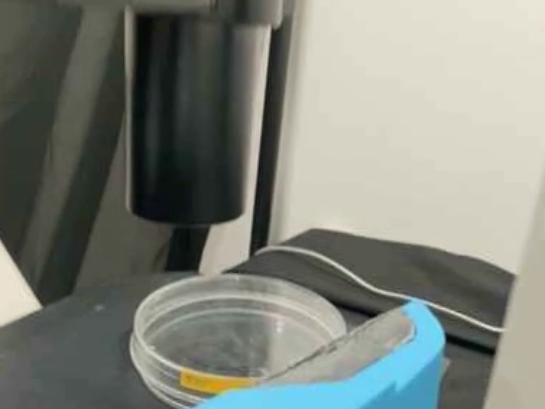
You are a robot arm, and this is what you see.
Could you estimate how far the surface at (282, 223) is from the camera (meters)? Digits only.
0.996
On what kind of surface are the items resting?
A dark, flat surface
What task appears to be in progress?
Apparently handling or positioning a clear dish beneath a black cylinder
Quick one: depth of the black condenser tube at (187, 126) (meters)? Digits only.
0.208
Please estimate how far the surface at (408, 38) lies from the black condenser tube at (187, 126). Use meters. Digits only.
0.696
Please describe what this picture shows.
A clear, round, shallow dish with a yellow label sits on a dark surface beneath a black cylindrical device, with a bright blue gripper part in the foreground and a white cable behind.
